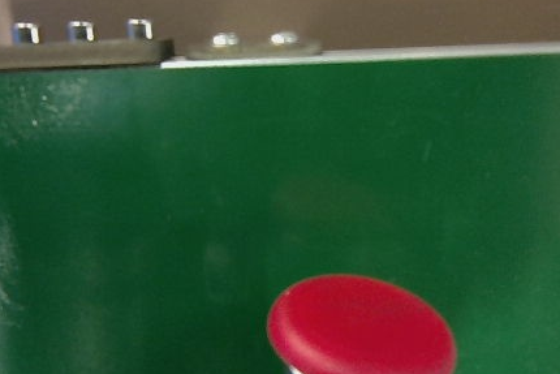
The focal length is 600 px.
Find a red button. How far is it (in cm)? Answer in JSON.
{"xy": [360, 335], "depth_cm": 12.7}
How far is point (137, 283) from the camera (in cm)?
16.5
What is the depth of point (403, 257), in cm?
16.5
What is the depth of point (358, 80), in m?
0.154
